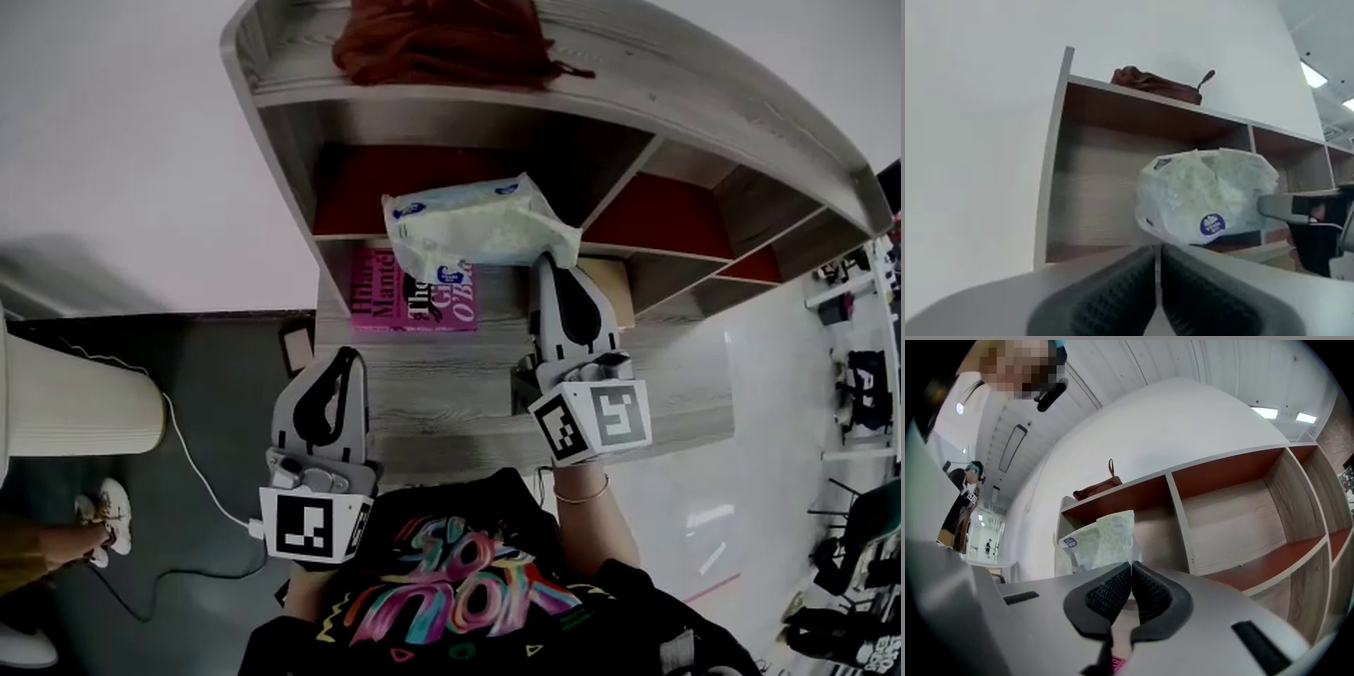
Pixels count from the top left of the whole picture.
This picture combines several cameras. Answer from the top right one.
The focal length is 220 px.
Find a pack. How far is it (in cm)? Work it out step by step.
Location: (1205, 193)
Edge pixels: (1202, 151), (1211, 241)
Size in the image = sqrt((1211 - 1202)**2 + (241 - 151)**2) = 90 px
Actual size ~ 10.3 cm
Distance = focal length * actual size / size in the image = 220 * 10.3 / 90 = 25.2 cm
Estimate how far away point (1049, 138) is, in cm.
22.8
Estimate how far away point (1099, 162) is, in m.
0.374
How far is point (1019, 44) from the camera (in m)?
0.376
